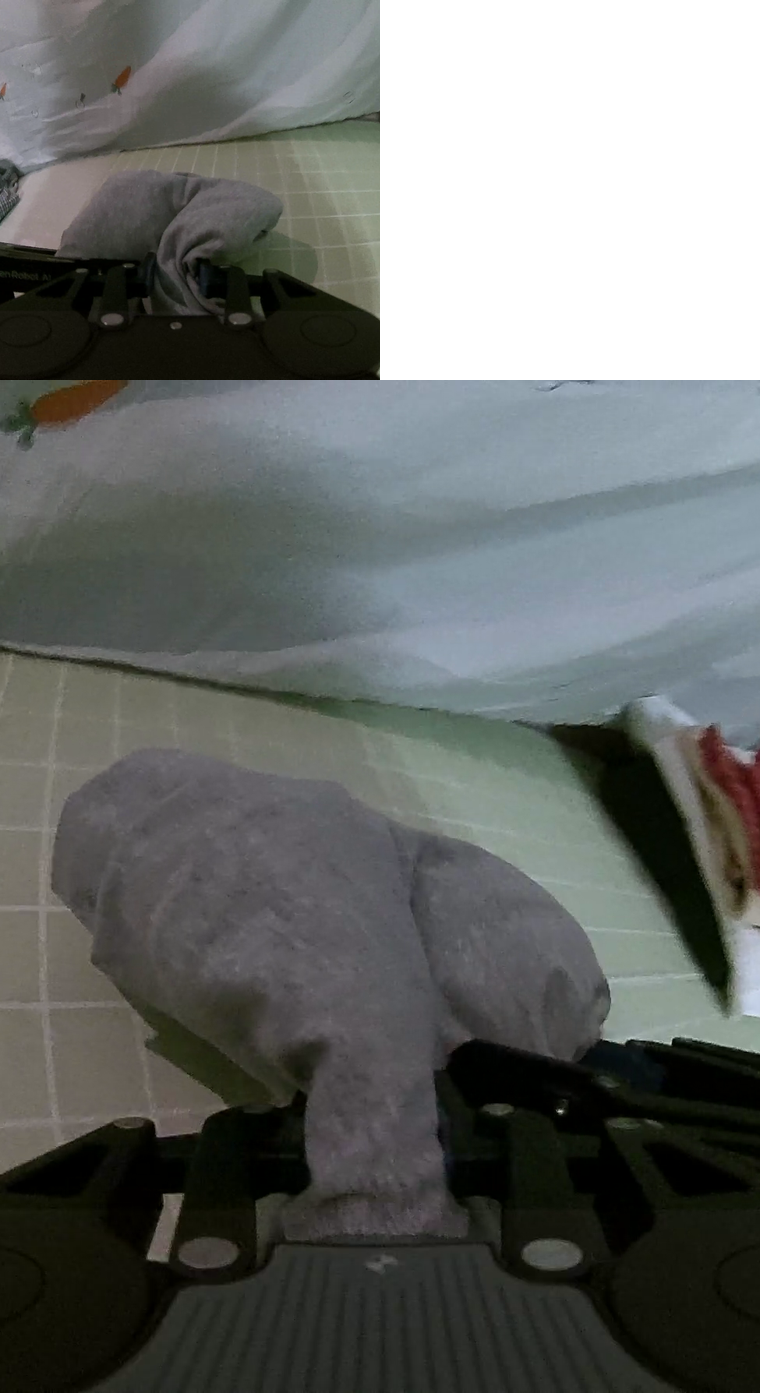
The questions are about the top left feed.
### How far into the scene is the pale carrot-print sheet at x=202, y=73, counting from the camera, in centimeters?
32.9 cm

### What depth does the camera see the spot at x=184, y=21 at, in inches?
10.5 in

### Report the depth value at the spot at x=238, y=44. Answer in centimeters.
27.7 cm

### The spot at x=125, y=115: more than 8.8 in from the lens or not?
yes

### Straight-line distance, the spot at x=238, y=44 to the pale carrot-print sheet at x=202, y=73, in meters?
0.080 m

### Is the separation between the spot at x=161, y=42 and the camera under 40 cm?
yes

